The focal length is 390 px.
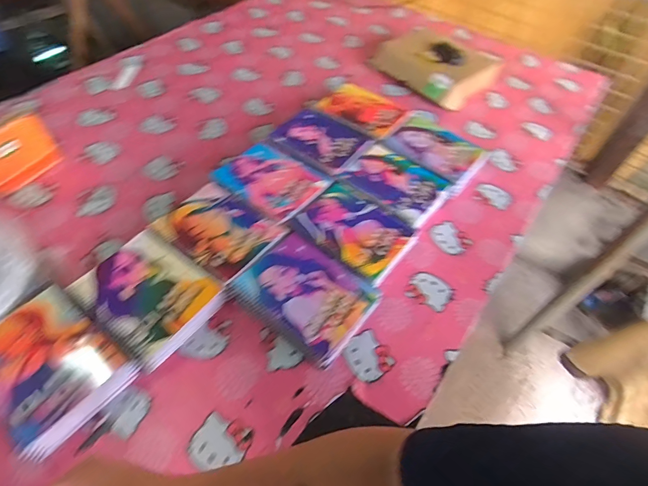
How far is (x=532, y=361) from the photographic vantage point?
1.671 m

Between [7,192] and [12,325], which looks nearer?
[12,325]

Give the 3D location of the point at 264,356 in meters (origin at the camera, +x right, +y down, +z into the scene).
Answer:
(-0.097, 0.183, 0.625)

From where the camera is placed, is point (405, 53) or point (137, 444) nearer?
point (137, 444)

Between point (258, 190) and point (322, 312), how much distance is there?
0.298 m

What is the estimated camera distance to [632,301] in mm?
1775

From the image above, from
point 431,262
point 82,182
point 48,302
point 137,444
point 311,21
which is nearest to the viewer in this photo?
point 137,444

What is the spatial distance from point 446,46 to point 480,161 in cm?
41.0

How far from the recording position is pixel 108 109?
1028 millimetres

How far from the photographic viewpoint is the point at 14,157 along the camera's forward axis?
2.603 feet

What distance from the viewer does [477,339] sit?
65.85 inches

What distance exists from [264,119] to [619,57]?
4.621 ft

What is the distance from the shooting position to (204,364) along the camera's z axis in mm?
611

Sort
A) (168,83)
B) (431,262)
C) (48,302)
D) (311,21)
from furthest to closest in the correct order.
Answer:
(311,21), (168,83), (431,262), (48,302)

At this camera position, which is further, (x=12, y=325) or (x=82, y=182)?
(x=82, y=182)

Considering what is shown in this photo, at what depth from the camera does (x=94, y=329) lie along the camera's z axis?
0.585m

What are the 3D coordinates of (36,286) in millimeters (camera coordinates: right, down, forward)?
(-468, 71, 628)

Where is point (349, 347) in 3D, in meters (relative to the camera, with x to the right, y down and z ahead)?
(0.042, 0.175, 0.651)

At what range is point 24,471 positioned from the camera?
0.505 m

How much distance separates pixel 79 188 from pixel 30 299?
320 millimetres

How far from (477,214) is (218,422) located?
67.0 centimetres

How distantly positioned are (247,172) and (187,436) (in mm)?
496

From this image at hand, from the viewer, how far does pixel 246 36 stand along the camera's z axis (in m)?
1.351
